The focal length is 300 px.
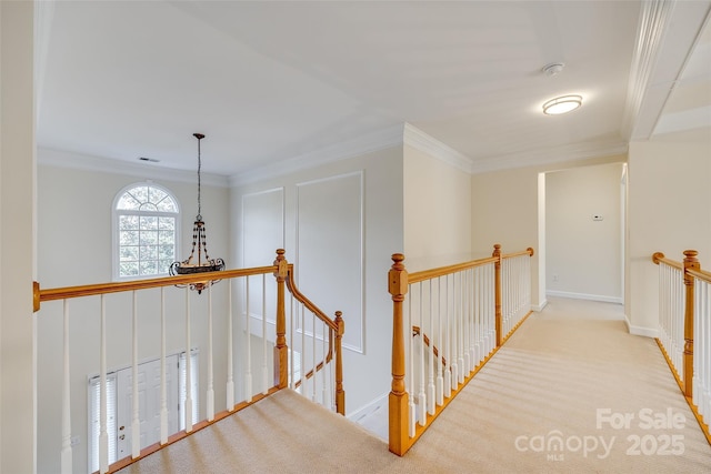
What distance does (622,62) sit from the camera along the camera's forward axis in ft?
6.99

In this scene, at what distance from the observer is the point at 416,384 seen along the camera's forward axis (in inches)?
154

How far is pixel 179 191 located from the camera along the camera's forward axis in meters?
5.50

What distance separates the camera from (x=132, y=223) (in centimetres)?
498

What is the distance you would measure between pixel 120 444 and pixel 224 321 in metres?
2.28

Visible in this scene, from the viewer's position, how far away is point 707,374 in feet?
5.93

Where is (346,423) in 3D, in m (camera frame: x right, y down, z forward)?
(-0.06, 1.20, 1.92)

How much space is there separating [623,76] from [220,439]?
3807 millimetres

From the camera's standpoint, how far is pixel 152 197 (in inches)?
206

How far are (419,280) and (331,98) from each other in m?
1.87

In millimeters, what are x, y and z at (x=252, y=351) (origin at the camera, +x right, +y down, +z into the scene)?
(-1951, 2173, 5664)

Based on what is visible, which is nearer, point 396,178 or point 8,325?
point 8,325

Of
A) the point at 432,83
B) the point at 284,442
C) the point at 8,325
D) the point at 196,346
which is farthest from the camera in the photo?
the point at 196,346

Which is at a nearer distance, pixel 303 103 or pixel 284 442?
pixel 284 442

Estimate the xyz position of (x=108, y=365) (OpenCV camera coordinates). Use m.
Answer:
(-3.77, 1.97, 4.55)

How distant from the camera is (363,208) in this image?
3773mm

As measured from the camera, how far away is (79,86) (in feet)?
8.04

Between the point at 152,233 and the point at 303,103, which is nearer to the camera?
the point at 303,103

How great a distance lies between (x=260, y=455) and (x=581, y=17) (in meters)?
3.05

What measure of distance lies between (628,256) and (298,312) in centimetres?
424

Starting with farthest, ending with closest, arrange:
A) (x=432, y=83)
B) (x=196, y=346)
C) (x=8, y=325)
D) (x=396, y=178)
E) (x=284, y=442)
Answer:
(x=196, y=346) > (x=396, y=178) > (x=432, y=83) > (x=284, y=442) > (x=8, y=325)

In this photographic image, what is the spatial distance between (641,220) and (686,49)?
7.31 feet

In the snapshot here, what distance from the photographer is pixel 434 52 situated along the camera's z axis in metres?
2.04
